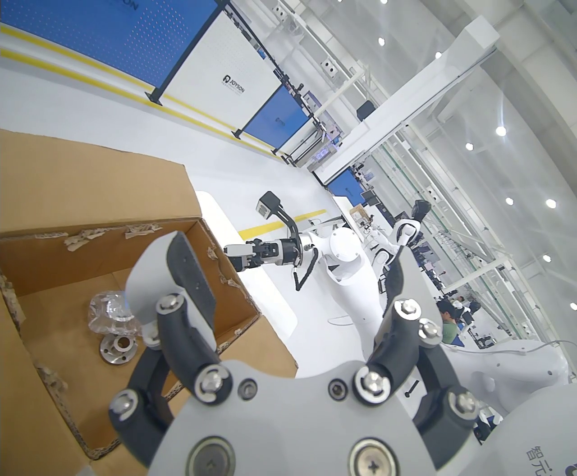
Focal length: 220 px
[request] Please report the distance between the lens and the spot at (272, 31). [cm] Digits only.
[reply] 552.2
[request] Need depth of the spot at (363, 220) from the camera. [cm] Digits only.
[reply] 254.1
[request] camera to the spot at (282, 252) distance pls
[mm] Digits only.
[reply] 427
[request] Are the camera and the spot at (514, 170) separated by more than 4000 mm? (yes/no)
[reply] Yes.
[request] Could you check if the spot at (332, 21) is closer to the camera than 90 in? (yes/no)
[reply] No.
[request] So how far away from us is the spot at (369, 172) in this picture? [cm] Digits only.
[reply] 707.5
